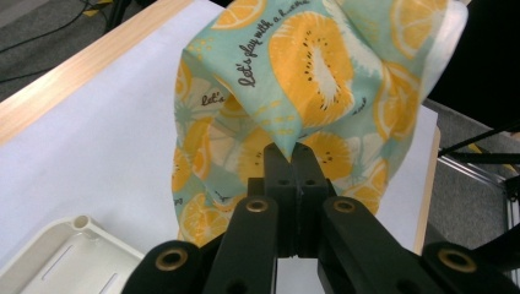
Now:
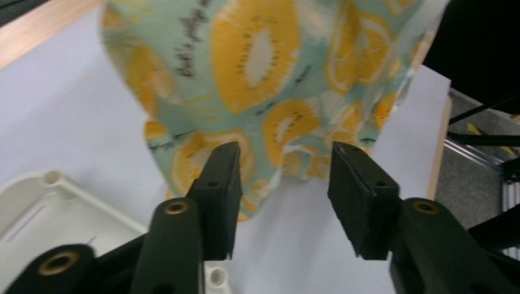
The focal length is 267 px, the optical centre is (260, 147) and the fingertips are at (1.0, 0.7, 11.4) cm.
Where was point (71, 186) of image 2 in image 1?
[96, 229]
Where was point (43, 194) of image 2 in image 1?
[71, 234]
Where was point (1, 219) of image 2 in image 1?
[37, 259]
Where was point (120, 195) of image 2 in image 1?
[137, 234]
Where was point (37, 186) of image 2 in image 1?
[67, 229]
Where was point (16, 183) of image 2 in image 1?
[50, 228]
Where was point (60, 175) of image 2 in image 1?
[88, 220]
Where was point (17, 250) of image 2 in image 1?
[49, 287]
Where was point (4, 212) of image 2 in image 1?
[39, 253]
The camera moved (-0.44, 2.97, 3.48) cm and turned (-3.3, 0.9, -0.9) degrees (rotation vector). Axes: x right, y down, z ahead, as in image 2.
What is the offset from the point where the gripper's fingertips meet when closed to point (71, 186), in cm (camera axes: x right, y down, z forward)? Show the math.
In image 1: (96, 229)
Lens distortion: small
Without the rotation = (96, 229) rotated by (3.3, -0.9, 0.9) degrees = (92, 211)
Disparity in y = 211 − 186 = 25 px
Pixels from centre = 211 − 147 = 64 px
Depth = (focal length × move down − pixels from centre × move ahead) ÷ disparity = (267 × 2.97 − 64 × 3.48) ÷ 25 = (792.99 − 222.72) ÷ 25 = 570.27 ÷ 25 = 22.8 cm
Right of the camera ≈ -16.3 cm
Down from the camera ≈ 3.4 cm
Offset = (right, down, depth) − fingertips = (-16.3, 3.4, 22.8) − (1.0, 0.7, 11.4) = (-17.3, 2.7, 11.4) cm
Between the fingers? no
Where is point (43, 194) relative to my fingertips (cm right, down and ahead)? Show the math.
In image 1: (71, 234)
Lens distortion: small
Without the rotation = (71, 234) rotated by (3.3, -0.9, 0.9) degrees = (67, 215)
Disparity in x = 67 − 43 = 24 px
Pixels from centre = 67 − 260 = -193 px
Depth = (focal length × move right − pixels from centre × move ahead) ÷ disparity = (267 × (-0.44) − (-193) × 3.48) ÷ 24 = (-117.48 − (-671.64)) ÷ 24 = 554.16 ÷ 24 = 23.1 cm
Right of the camera ≈ -19.0 cm
Down from the camera ≈ 4.1 cm
Offset = (right, down, depth) − fingertips = (-19.0, 4.1, 23.1) − (1.0, 0.7, 11.4) = (-20.0, 3.4, 11.7) cm
Between the fingers? no
